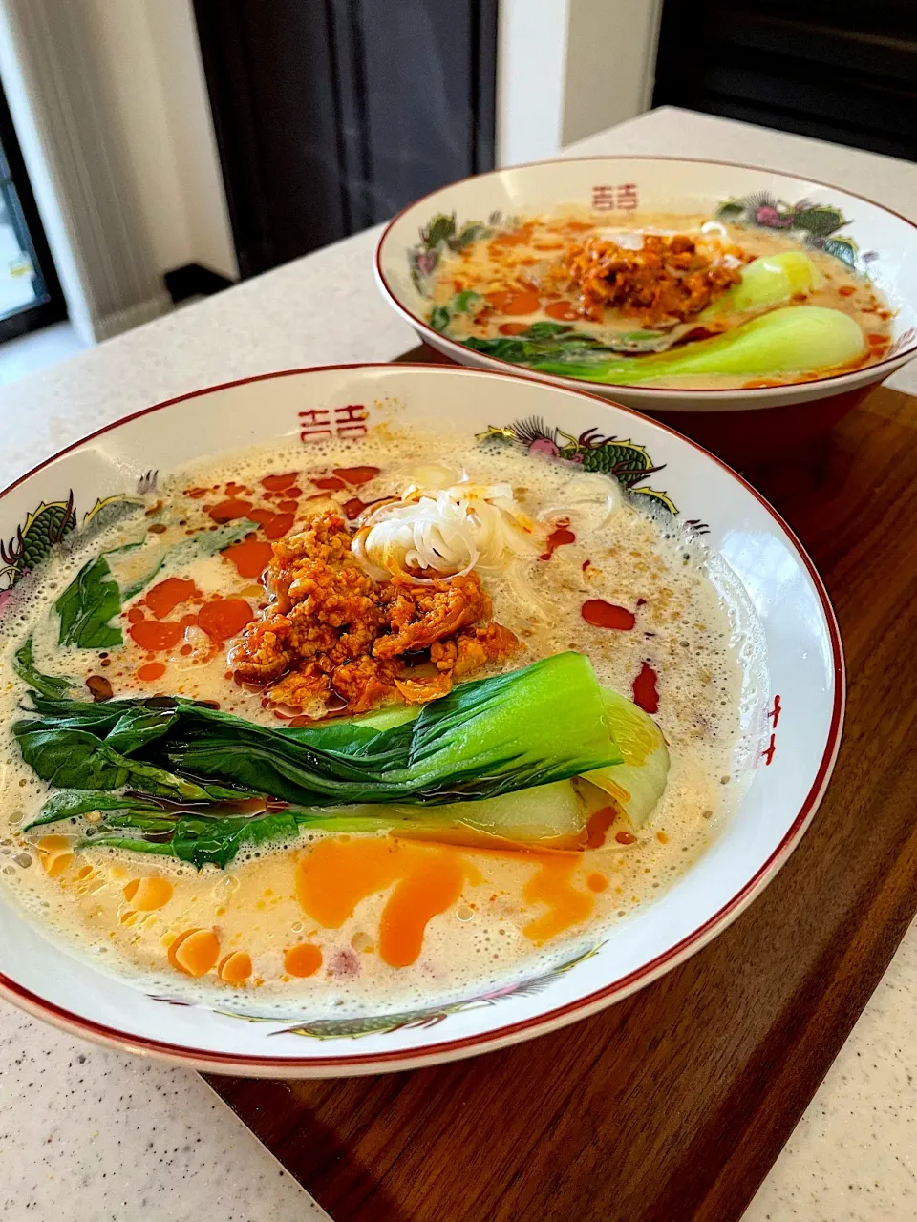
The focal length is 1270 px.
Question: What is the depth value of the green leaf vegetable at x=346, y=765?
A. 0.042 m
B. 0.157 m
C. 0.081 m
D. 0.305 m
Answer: D. 0.305 m

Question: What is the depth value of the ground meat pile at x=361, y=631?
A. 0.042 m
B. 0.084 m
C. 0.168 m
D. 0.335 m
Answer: D. 0.335 m

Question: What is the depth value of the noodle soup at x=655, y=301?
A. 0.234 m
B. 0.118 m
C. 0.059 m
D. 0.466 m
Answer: D. 0.466 m

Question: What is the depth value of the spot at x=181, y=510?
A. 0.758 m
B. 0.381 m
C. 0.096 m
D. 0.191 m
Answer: B. 0.381 m

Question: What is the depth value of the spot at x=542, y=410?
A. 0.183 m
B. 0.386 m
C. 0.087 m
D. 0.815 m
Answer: B. 0.386 m

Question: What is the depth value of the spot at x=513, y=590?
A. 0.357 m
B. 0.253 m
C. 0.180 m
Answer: A. 0.357 m

